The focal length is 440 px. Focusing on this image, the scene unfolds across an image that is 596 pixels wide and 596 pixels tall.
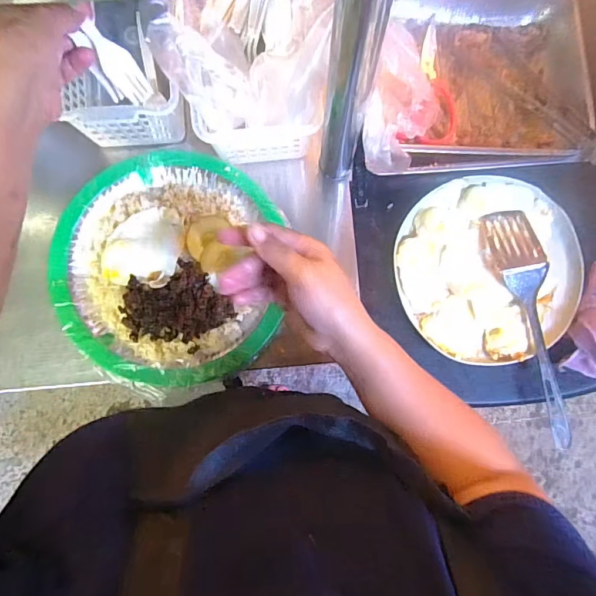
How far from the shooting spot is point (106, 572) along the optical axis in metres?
0.188

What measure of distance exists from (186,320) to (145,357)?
64mm

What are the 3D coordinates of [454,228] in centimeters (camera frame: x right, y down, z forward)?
(21.5, -9.2, 59.1)

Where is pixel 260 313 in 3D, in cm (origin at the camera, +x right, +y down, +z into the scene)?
(-4.1, 2.1, 49.4)

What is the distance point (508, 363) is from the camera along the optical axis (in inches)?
22.05

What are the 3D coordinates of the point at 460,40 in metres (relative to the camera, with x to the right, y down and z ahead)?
(0.226, -0.349, 0.617)

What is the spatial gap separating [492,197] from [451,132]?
10.4 cm

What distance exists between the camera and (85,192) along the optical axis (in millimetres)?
506

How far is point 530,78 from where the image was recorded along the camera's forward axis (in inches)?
24.47

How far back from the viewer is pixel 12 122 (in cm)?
32.0

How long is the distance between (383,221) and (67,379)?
1.416 ft

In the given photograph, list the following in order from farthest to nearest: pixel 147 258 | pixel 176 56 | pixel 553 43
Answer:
pixel 553 43 → pixel 147 258 → pixel 176 56

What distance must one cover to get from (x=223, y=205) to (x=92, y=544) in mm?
373

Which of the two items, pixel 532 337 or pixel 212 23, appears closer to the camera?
pixel 212 23

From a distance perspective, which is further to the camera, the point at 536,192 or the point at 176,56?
the point at 536,192

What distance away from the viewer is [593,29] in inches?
25.23

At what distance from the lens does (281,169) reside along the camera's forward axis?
1.845ft

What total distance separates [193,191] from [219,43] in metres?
0.159

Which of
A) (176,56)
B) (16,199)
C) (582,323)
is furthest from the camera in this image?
(582,323)

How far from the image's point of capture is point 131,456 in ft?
0.863

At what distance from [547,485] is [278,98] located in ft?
4.370

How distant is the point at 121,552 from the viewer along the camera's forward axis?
0.647 ft

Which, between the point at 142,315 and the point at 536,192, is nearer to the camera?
the point at 142,315
